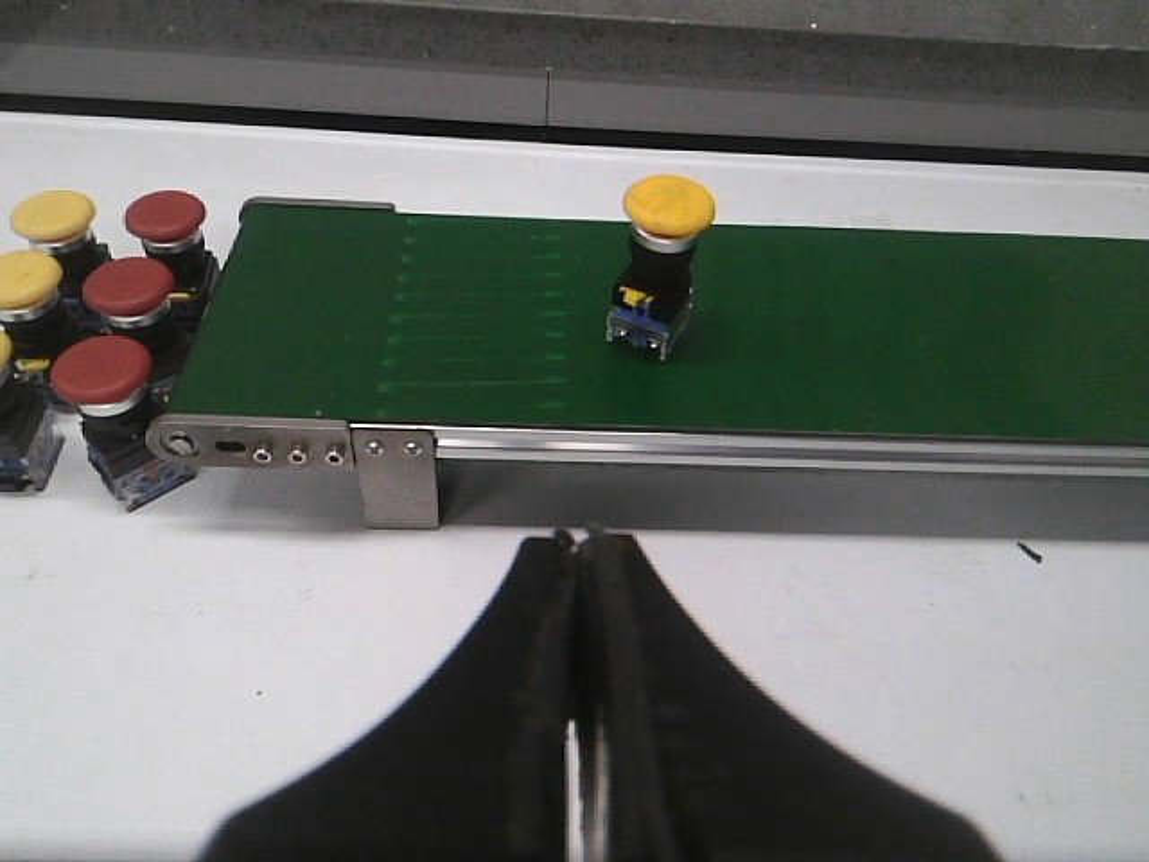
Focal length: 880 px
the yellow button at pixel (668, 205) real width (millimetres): 37
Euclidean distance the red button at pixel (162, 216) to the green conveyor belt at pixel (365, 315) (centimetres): 12.4
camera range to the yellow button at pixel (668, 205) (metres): 0.359
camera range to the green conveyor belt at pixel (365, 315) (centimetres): 40.7
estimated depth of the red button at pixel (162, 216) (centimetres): 44.0
